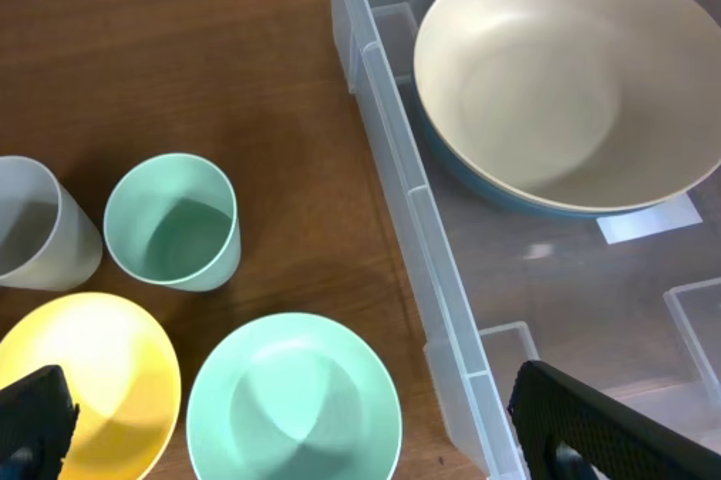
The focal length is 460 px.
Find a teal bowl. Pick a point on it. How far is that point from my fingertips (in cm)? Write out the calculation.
Where the fingertips would meet: at (292, 388), depth ≈ 9.5 cm
Teal bowl: at (293, 404), depth ≈ 30.2 cm
Ahead = object depth - fingertip depth = 30.2 - 9.5 = 20.7 cm
Right of the fingertips ≈ -0.1 cm
Down from the fingertips ≈ 8.3 cm
Total distance = √(ahead² + right² + down²) = √(20.7² + (-0.1)² + 8.3²) = 22.3 cm
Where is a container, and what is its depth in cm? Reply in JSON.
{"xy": [585, 286], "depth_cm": 32.0}
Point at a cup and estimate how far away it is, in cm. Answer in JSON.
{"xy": [171, 222], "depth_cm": 33.0}
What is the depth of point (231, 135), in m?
0.371
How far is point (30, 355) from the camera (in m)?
0.290
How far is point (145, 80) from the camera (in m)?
0.392
